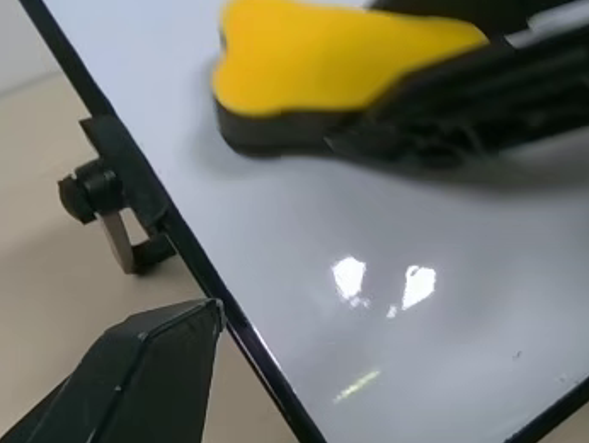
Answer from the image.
Operator: How far is the spot at 404,440 from where the picture was taken? No need to be exact. Don't use digits.
Robot: Fifteen centimetres.
Operator: Report the depth value at the spot at 298,329. No need to be exact. Don't use digits.
Robot: Sixteen centimetres.
Operator: The spot at 503,362 — depth? No need to be exact. Don't use digits.
Robot: Sixteen centimetres.
Operator: The spot at 537,60 or the spot at 392,283: which one is farther away from the camera?
Robot: The spot at 392,283.
